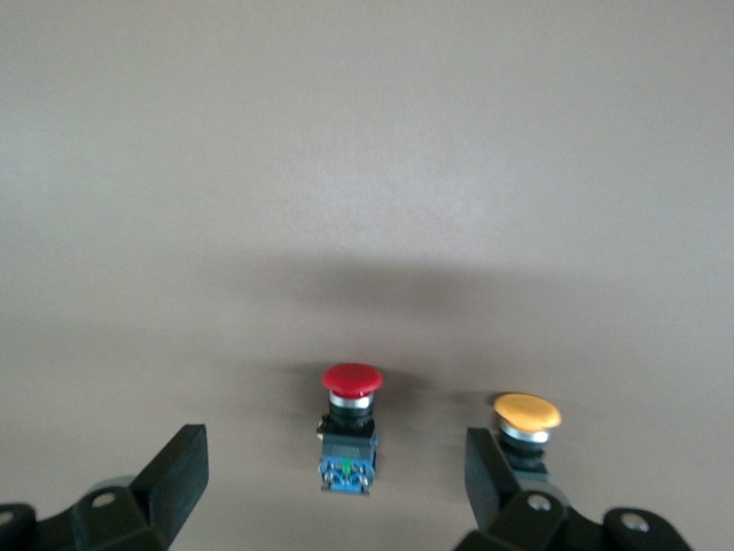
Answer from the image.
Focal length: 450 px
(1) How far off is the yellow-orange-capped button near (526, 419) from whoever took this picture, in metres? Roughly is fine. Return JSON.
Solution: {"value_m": 0.27}
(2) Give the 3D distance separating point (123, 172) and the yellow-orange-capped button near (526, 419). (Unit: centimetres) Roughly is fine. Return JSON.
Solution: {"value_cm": 31}
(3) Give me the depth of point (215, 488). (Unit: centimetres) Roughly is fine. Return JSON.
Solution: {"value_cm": 32}
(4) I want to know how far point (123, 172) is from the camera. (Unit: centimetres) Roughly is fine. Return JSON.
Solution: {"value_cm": 30}
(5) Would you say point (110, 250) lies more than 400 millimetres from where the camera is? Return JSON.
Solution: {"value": false}
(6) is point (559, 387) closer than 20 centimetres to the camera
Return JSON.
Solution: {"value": false}
